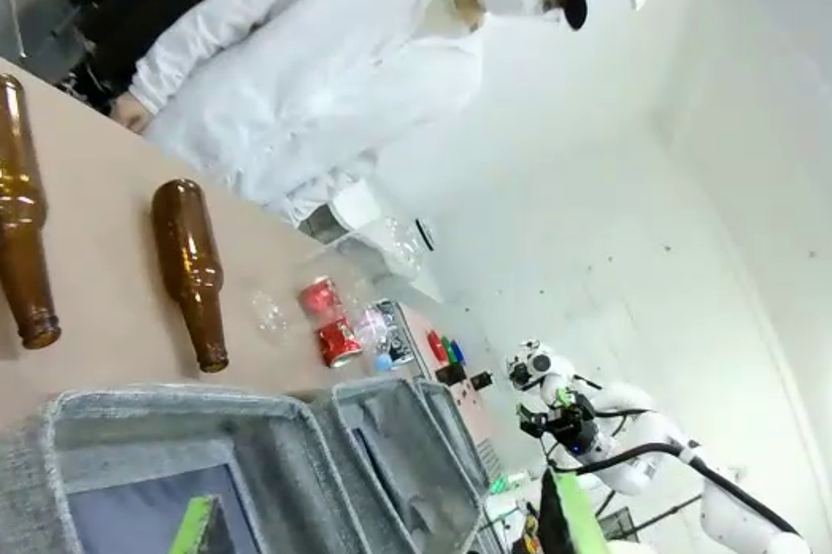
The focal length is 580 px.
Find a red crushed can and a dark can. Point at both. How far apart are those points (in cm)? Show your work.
Red crushed can: at (321, 300), depth ~ 79.0 cm
Dark can: at (338, 345), depth ~ 78.8 cm
Difference across the image ~ 6.6 cm
Depth difference = 79.0 - 78.8 = 0.2 cm
Distance = sqrt(difference across the image**2 + depth difference**2) = sqrt(6.6**2 + 0.2**2) = 6.6 cm
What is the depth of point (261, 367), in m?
0.60
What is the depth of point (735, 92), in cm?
196.6
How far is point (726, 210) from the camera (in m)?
2.63
